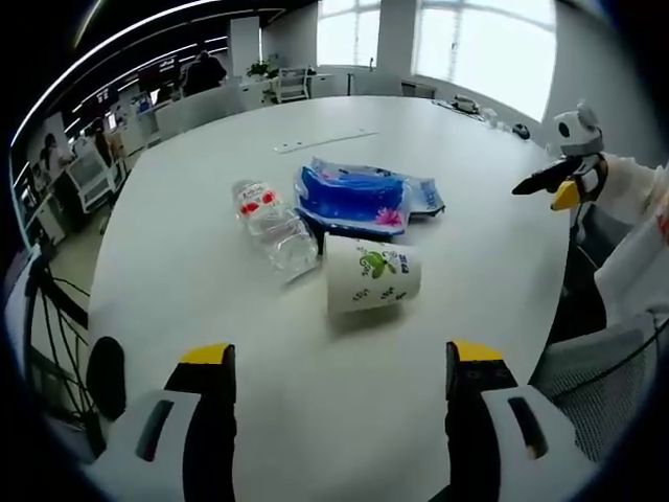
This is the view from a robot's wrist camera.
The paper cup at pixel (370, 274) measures 6 centimeters across.
